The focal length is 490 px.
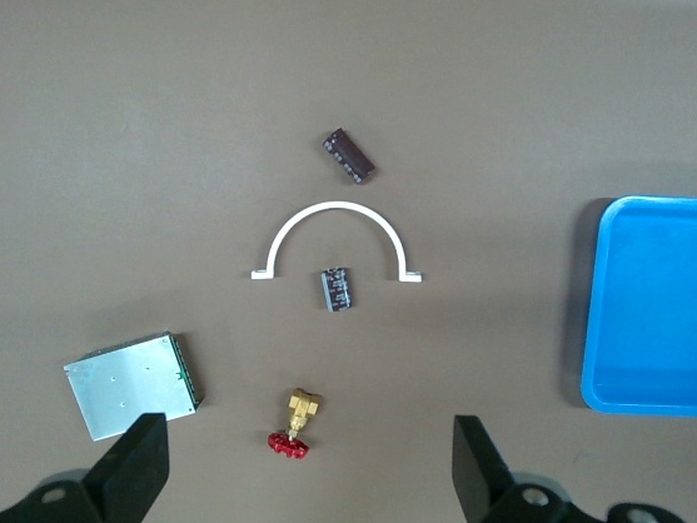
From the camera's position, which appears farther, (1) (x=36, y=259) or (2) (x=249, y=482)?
(2) (x=249, y=482)

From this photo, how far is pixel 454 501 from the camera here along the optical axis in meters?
0.633

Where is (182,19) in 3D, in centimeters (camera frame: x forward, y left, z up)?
(54.4, 19.0, 27.6)

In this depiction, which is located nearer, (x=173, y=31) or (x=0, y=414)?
(x=173, y=31)

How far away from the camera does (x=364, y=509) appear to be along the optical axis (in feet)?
2.068

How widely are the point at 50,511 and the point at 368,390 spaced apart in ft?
1.736

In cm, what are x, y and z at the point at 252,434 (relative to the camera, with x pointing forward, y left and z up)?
(61.2, 12.2, -22.0)

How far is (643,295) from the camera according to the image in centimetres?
60.2

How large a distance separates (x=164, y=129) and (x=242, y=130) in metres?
0.091

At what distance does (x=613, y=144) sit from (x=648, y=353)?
26.5 cm

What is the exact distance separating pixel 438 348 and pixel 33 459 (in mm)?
533

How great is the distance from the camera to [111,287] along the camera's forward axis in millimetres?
582

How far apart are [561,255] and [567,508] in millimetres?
539

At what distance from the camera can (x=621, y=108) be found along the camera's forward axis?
0.574m

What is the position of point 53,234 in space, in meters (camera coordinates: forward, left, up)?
(0.571, 0.354, 0.032)

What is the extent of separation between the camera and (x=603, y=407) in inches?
23.14

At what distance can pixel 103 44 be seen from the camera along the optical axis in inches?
21.46

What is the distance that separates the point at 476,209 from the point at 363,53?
0.740ft

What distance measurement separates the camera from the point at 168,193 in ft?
1.869

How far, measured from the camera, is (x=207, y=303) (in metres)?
0.588

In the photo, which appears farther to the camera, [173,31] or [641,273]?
[641,273]
